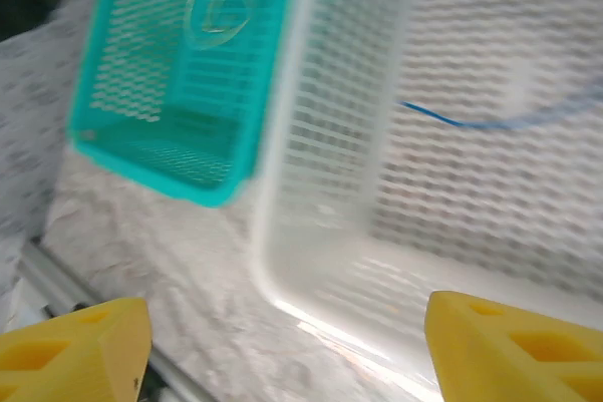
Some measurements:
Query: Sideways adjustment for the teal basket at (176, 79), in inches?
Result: 5.2 inches left.
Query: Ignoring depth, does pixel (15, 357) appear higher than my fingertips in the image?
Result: No.
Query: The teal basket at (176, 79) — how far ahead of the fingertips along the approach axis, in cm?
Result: 41.5 centimetres.
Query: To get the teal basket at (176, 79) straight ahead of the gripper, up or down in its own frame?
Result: Down.
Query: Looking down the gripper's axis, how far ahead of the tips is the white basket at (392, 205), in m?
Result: 0.201 metres.
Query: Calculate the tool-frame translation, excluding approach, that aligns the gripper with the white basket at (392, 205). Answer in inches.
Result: 3.5 inches right and 3.6 inches down.
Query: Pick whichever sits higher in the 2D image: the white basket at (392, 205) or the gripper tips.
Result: The white basket at (392, 205).
